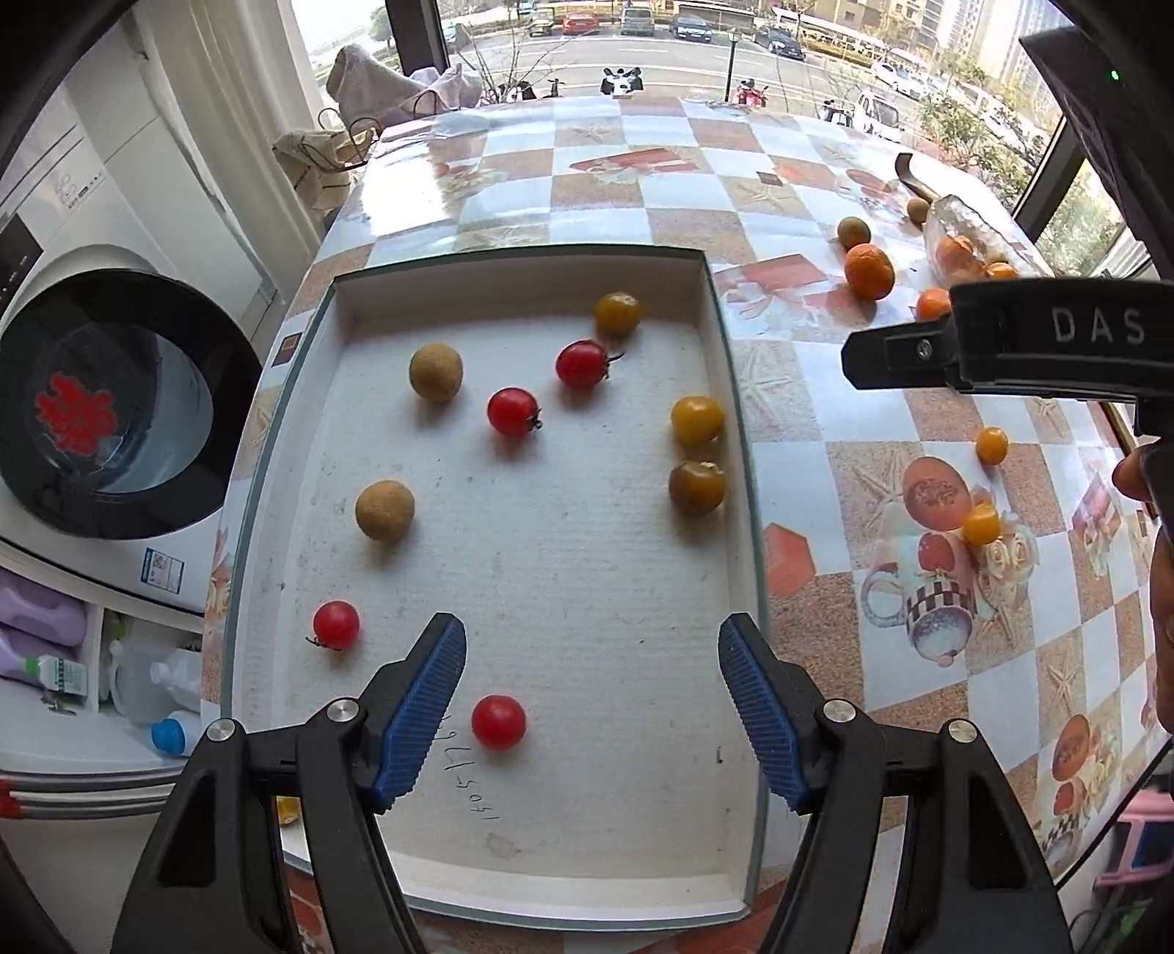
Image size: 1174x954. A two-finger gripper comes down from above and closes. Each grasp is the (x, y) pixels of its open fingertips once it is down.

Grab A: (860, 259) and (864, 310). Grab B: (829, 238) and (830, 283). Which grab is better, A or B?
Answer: A

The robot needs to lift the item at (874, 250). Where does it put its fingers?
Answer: [[834, 247], [898, 326]]

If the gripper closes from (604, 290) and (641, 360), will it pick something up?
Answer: No

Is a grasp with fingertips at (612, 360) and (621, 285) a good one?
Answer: No

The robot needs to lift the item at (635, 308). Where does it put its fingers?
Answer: [[569, 328], [663, 318]]

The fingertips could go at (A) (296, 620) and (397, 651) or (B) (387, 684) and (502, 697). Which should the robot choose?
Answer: A

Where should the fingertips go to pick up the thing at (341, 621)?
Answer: [[338, 674], [353, 579]]

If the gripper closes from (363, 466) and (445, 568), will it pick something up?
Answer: Yes

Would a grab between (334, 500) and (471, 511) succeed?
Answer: Yes

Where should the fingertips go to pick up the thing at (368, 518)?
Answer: [[361, 563], [428, 475]]

